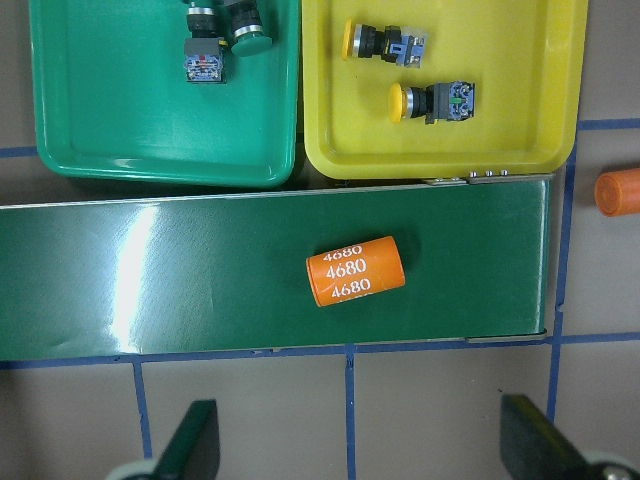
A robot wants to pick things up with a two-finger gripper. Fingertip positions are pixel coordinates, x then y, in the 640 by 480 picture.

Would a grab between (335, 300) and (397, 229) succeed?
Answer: No

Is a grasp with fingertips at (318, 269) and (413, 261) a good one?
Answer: No

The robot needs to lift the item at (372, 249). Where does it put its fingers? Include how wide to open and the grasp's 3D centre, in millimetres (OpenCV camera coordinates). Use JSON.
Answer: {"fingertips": [[345, 233], [362, 302]], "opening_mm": 68, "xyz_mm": [30, 27, 433]}

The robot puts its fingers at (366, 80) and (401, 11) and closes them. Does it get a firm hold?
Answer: Yes

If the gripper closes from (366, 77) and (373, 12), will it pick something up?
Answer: Yes

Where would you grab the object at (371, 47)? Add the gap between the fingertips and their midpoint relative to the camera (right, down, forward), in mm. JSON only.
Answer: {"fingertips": [[376, 73], [387, 15]], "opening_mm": 54, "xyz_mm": [58, -191, 455]}

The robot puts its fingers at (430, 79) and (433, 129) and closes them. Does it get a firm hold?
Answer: Yes

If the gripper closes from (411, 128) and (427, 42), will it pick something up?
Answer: No

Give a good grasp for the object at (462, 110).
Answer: [[427, 134], [429, 75]]

